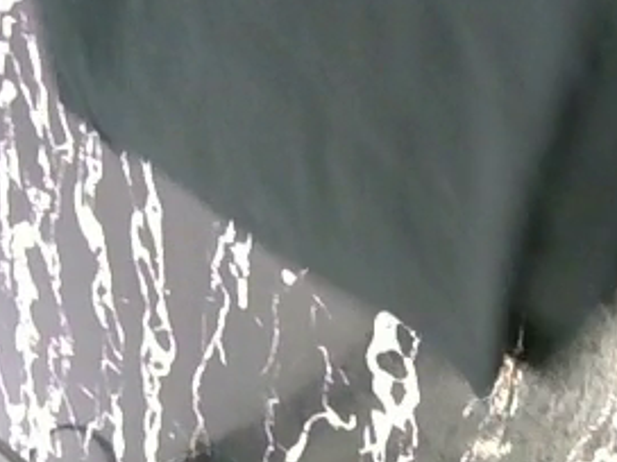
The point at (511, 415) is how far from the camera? In camera coordinates, the point at (511, 415) has a depth of 275 mm.
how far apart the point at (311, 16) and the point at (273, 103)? The point at (311, 16) and the point at (273, 103) sit about 38 mm from each other.
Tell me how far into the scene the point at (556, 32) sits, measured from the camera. The depth of the point at (556, 32) is 250 mm.
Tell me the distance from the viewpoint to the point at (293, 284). The camera depth at the point at (293, 284) is 355 mm.
